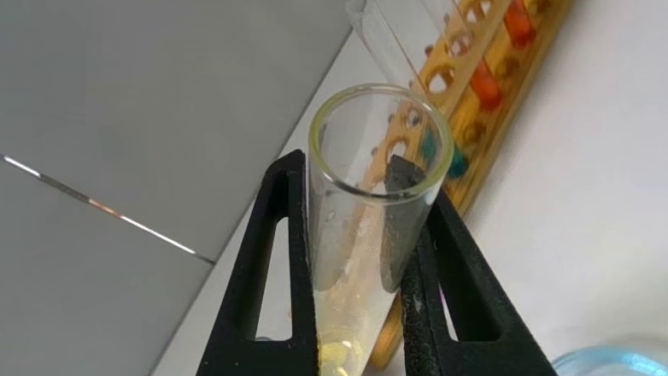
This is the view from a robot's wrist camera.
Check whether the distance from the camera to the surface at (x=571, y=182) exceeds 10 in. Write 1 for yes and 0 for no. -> 1
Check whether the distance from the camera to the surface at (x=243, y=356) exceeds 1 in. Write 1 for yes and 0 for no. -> 1
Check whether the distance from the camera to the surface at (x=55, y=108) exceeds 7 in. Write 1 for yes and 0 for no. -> 1
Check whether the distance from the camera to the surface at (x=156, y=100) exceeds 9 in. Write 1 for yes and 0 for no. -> 1
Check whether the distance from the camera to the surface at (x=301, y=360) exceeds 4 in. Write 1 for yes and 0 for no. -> 0
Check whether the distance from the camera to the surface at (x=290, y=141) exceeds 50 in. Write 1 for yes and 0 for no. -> 0
